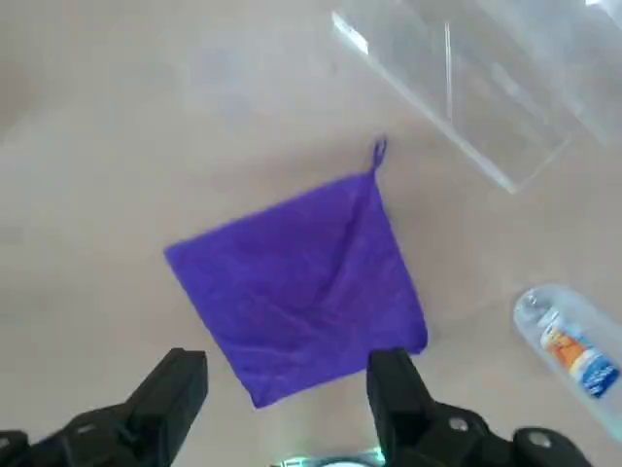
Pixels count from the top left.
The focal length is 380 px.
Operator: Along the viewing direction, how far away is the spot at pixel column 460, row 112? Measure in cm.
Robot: 43.0 cm
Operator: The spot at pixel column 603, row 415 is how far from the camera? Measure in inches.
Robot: 14.5 in
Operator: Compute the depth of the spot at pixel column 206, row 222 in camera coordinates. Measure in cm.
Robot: 47.7 cm
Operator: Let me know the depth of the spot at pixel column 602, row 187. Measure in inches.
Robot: 18.1 in
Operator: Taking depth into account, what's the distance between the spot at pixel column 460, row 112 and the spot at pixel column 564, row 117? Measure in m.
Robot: 0.122 m
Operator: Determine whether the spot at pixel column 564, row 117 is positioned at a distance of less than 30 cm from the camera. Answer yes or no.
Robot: no
